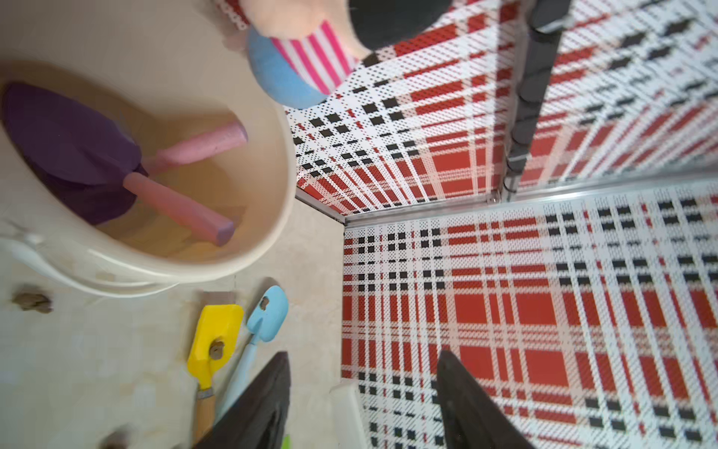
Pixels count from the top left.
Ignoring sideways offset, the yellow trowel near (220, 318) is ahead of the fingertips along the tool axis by 20.3 centimeters.
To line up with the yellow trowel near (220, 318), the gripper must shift left.
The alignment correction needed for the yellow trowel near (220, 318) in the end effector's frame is 20.4 centimeters left and 19.2 centimeters down.
